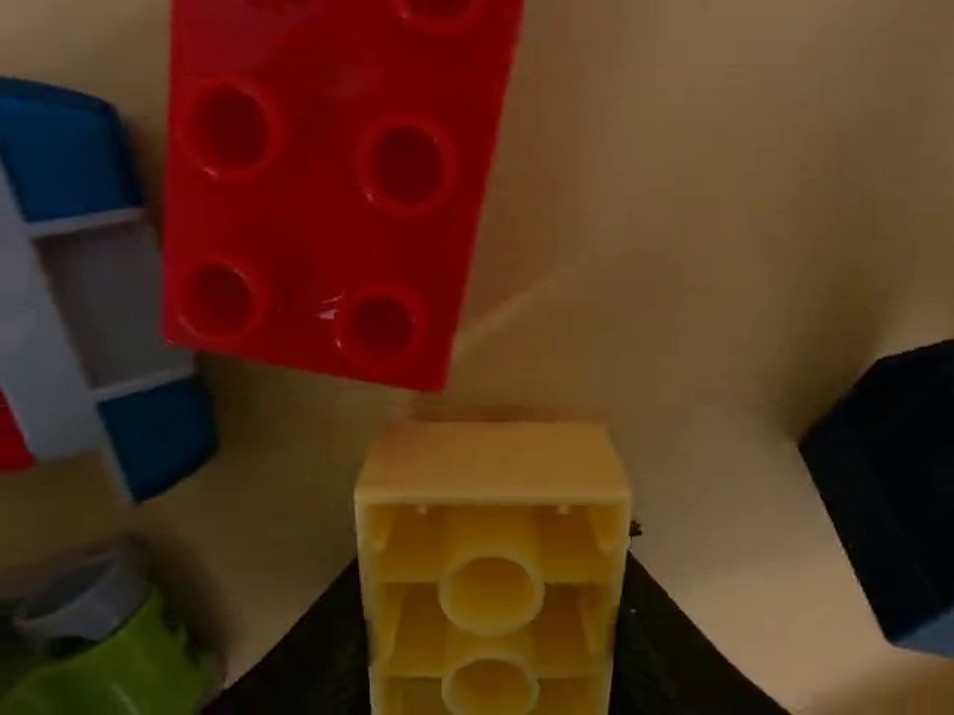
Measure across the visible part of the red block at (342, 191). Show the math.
Actual size ≈ 3.1 cm
Opposite edges: (165, 186), (483, 196)
Size in pixels = √((483 - 165)² + (196 - 186)²) = 318 px
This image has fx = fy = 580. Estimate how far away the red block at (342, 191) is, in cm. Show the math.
Depth = focal length · actual size / size in pixels = 580 · 3.1 / 318 = 5.7 cm
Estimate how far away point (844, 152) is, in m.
0.08
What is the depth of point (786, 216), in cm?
8.1
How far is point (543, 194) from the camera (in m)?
0.08
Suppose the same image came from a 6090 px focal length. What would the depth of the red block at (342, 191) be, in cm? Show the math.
Depth = focal length · actual size / size in pixels = 6090 · 3.1 / 318 = 59.4 cm
